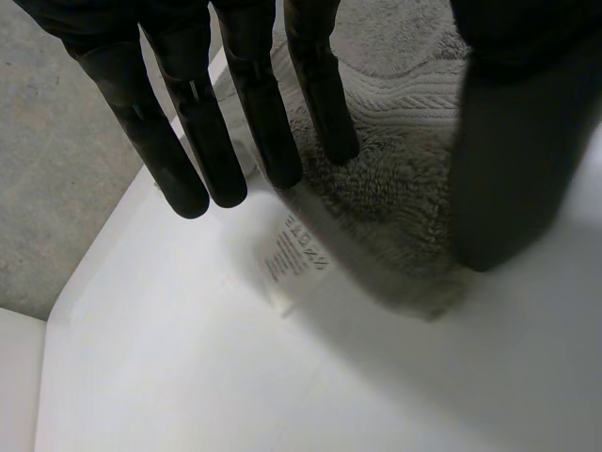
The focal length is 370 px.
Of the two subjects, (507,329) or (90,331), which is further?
(90,331)

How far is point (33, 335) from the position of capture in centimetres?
48.6

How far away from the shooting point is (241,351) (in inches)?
6.47

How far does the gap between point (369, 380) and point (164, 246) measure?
0.24 metres

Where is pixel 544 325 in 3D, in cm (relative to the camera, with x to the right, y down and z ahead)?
(5.8, 2.3, 8.8)

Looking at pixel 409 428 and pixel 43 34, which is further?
pixel 43 34

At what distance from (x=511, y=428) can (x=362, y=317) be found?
0.05 m

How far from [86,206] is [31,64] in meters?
0.20

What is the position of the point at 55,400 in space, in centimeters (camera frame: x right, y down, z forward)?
(-22.2, 15.5, 33.0)

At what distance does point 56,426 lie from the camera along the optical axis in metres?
0.30

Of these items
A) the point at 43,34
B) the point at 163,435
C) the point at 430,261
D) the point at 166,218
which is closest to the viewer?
the point at 430,261

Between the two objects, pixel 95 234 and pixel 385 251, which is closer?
pixel 385 251

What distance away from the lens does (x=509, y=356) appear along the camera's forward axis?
0.295 feet

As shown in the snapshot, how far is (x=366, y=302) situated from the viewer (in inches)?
5.07

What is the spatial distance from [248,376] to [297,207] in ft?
0.27

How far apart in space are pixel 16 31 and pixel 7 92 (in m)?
0.08

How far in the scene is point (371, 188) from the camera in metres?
0.15

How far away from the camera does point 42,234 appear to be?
0.54 m

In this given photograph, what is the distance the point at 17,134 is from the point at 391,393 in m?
0.59

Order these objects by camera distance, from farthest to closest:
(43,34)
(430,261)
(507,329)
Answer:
(43,34)
(430,261)
(507,329)

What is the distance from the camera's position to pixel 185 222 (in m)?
0.29

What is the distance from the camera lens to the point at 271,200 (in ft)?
0.69

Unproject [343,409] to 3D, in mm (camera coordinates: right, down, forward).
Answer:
(13, 56, 115)
